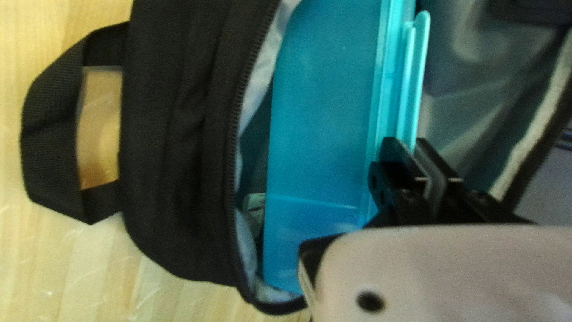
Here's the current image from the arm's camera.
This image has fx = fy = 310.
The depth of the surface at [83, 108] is 19.5cm.
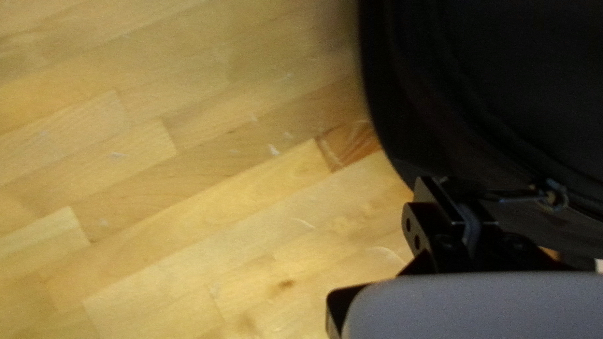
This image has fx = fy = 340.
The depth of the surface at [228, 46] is 23.1cm.
